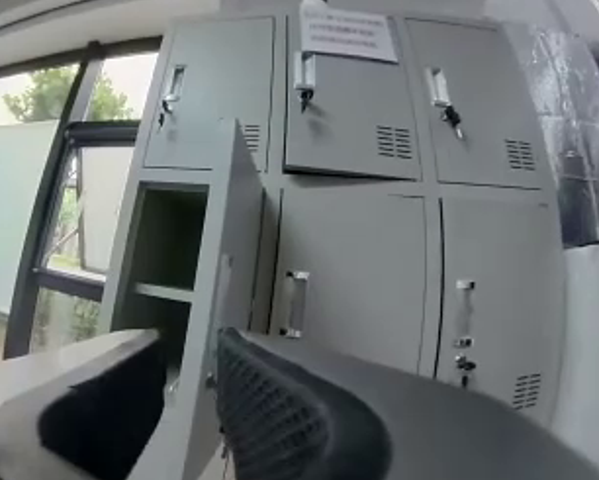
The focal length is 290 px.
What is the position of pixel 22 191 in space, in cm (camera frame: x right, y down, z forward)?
(-170.1, -24.5, 129.9)

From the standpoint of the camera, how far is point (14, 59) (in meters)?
1.332

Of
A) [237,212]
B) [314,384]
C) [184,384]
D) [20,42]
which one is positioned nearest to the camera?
[314,384]

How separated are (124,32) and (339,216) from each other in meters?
1.894

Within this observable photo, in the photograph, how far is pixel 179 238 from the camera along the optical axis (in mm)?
751

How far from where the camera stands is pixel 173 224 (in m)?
0.712

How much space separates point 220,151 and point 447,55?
25.52 inches

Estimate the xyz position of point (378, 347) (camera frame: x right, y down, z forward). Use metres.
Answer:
(0.138, 0.181, 0.527)

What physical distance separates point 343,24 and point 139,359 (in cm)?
77.0

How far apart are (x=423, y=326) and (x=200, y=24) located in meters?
0.840

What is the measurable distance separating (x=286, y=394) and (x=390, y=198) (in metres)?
0.528

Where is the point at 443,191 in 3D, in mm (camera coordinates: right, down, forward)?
(278, -84, 580)

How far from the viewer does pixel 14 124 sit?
1339mm

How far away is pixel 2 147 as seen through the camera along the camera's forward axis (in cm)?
131.5

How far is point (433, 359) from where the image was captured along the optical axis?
0.531 meters

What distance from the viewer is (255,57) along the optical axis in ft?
1.987

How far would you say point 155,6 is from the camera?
4.040 ft

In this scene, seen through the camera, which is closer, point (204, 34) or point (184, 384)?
point (184, 384)

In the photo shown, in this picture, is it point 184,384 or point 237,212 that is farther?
point 237,212

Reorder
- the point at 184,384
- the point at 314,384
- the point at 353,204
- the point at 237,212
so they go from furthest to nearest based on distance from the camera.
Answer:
1. the point at 353,204
2. the point at 237,212
3. the point at 184,384
4. the point at 314,384

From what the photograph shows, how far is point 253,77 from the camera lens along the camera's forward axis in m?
0.597

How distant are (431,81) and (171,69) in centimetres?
60.7
